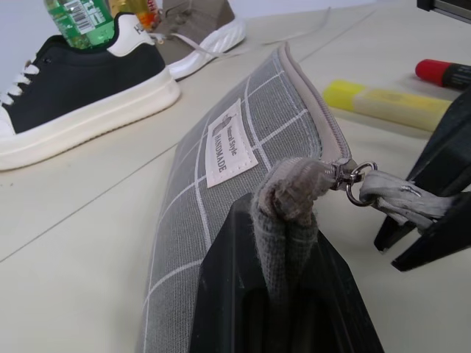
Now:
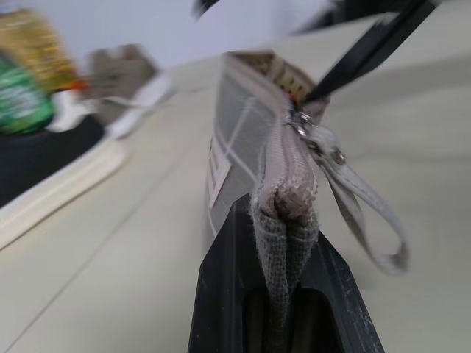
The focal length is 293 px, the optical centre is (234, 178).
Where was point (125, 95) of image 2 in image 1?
[196, 37]
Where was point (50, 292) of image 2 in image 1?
[67, 209]
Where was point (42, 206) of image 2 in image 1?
[87, 127]
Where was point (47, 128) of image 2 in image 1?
[106, 50]
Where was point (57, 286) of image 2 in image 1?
[74, 205]
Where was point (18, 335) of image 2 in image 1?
[30, 239]
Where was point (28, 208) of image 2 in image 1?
[75, 126]
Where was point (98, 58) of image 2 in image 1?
out of view
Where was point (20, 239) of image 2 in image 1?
[63, 153]
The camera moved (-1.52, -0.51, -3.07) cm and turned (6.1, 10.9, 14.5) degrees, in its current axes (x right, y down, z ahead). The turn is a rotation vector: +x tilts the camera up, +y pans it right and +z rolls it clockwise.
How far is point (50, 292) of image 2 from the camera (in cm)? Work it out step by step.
Same point in image 1: (67, 209)
Lens distortion: small
Corrected for the turn = (67, 209) rotated by (-6.1, -10.9, -14.5) degrees = (-2, 304)
Disparity in x = -2 - 50 = -52 px
Pixels from centre = -2 - 234 = -236 px
Depth = (focal length * move right - pixels from centre * move ahead) / disparity = (293 * (-1.52) - (-236) * (-3.07)) / (-52) = (-445.36 - 724.52) / (-52) = -1169.88 / (-52) = 22.5 cm
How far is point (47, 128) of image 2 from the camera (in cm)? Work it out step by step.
Same point in image 1: (106, 50)
Lens distortion: small
Corrected for the turn = (106, 50) rotated by (-6.1, -10.9, -14.5) degrees = (12, 118)
Disparity in x = 12 - 47 = -35 px
Pixels from centre = 12 - 234 = -222 px
Depth = (focal length * move right - pixels from centre * move ahead) / disparity = (293 * (-1.52) - (-222) * (-3.07)) / (-35) = (-445.36 - 681.54) / (-35) = -1126.9 / (-35) = 32.2 cm
